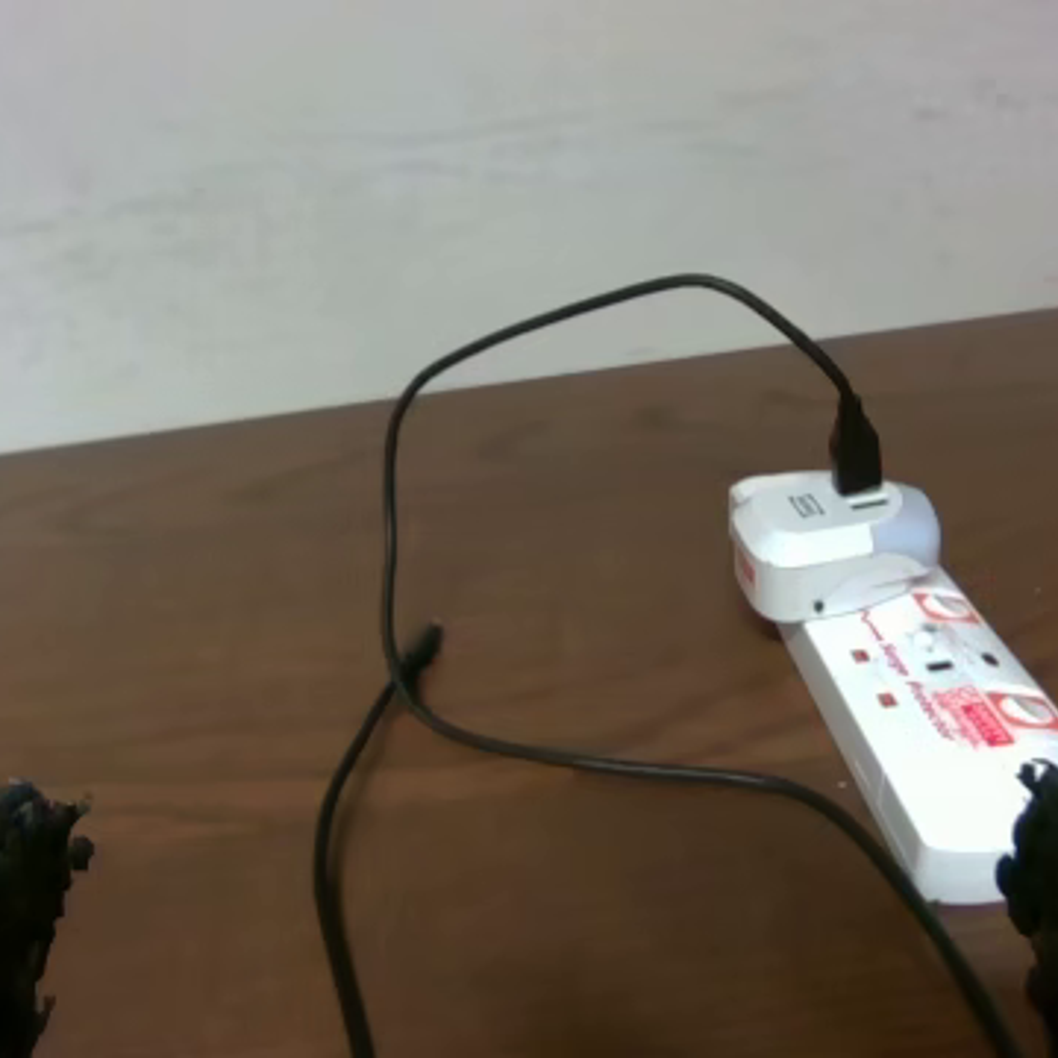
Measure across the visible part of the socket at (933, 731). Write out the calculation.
Real size ≈ 6.2 cm
Endpoints: (859, 784), (1022, 668)
Size in the image = √((1022 − 859)² + (784 − 668)²) = 200 px
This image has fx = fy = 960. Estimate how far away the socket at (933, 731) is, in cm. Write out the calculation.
Distance = focal length × real size ÷ size in the image = 960 × 6.2 ÷ 200 = 29.8 cm
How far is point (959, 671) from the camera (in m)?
0.295
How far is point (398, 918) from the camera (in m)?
0.283
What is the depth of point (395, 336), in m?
0.581
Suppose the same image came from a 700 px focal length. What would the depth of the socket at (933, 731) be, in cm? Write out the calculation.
Distance = focal length × real size ÷ size in the image = 700 × 6.2 ÷ 200 = 21.7 cm
